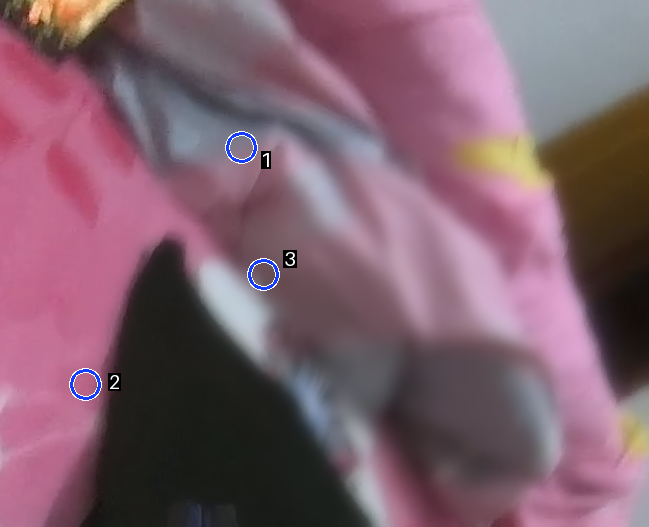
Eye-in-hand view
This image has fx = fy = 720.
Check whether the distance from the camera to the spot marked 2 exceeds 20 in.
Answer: nope
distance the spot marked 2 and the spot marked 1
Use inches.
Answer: roughly 9.8 in
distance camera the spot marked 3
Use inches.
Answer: roughly 19.9 in
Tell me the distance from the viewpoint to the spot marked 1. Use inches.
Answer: roughly 17.7 in
